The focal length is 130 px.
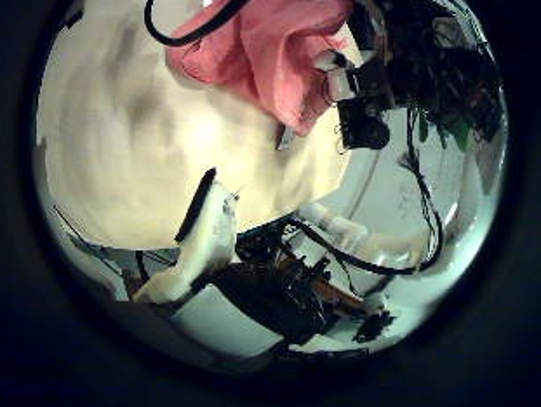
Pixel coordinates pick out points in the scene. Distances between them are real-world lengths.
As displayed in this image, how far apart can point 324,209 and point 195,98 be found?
615 mm

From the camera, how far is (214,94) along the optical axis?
0.401 ft

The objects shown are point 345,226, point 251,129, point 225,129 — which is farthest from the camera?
point 345,226

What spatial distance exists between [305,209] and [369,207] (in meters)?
0.94

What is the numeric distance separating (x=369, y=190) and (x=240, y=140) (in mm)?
1313

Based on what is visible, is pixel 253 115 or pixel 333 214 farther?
pixel 333 214

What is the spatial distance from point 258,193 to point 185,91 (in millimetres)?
252

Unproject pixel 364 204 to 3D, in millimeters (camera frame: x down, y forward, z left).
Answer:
(93, 1166, -885)

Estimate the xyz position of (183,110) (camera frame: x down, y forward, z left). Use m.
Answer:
(-0.101, 0.115, 0.112)

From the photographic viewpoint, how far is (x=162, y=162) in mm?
143

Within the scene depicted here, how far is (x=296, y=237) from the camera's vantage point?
148.8 centimetres

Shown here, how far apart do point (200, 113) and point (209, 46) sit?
0.292 feet

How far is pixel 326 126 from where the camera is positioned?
0.35m

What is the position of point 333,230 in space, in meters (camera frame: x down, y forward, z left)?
(0.130, 0.557, -0.254)

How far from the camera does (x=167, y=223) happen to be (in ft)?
0.69

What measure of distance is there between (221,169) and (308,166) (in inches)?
11.35

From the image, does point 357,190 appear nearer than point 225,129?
No

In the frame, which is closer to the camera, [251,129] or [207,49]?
[207,49]

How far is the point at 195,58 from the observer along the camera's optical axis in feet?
0.19

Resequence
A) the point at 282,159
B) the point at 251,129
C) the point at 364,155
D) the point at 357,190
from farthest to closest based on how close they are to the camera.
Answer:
the point at 357,190, the point at 364,155, the point at 282,159, the point at 251,129

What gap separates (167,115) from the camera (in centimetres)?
10.8

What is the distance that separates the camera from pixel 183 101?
0.350 feet

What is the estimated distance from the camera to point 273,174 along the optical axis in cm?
31.1
